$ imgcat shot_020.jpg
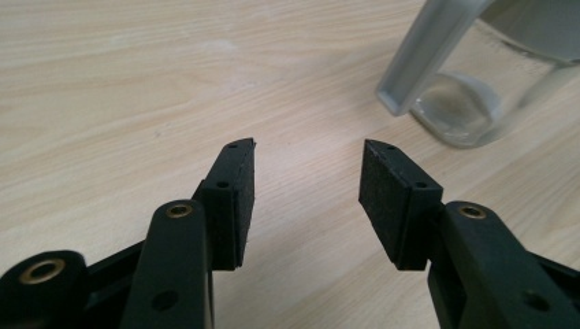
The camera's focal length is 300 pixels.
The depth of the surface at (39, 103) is 0.154 m.
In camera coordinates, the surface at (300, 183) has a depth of 0.154 m.
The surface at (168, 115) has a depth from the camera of 0.164 m.
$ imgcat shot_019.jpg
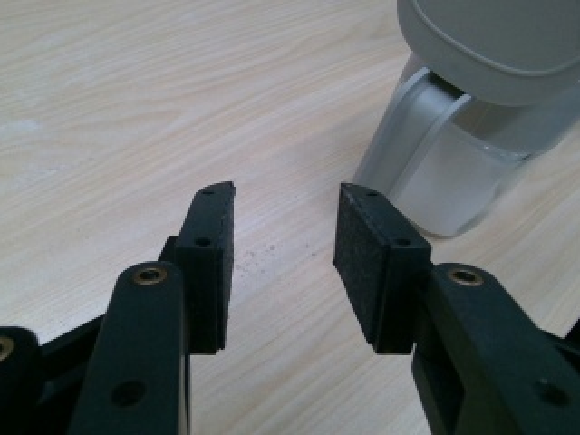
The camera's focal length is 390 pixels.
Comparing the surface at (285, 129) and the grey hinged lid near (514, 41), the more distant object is the surface at (285, 129).
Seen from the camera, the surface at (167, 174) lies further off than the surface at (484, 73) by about 0.082 m.
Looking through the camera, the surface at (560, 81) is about 0.124 m away.
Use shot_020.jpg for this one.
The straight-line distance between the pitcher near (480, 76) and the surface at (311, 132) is 0.096 m.
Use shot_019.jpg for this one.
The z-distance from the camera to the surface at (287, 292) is 0.188 m.
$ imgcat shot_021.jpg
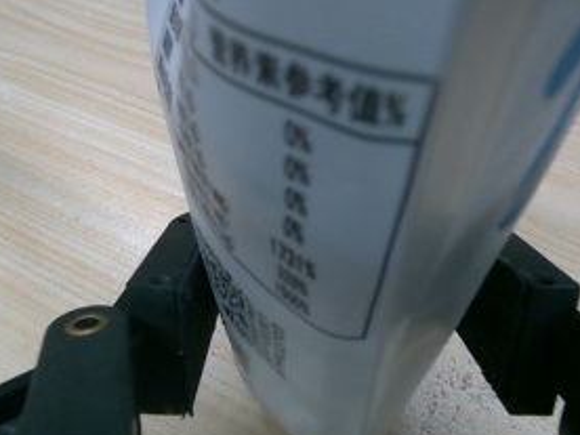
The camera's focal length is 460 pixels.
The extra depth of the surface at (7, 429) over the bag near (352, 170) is 0.025 m.
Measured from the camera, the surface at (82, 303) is 0.144 m away.
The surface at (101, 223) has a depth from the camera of 0.163 m.
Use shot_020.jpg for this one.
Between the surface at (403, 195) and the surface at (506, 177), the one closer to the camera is the surface at (403, 195).
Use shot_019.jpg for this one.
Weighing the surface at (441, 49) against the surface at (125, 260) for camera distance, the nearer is the surface at (441, 49).
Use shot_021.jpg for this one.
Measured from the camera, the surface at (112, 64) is 0.223 m away.
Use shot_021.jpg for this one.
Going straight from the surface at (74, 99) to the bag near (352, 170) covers 0.203 m.
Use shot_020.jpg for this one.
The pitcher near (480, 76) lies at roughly 0.158 m from the camera.
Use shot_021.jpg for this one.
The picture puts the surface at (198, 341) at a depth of 0.079 m.
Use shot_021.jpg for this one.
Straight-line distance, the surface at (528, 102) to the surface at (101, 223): 0.153 m.
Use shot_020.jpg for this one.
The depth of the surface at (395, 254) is 0.085 m.
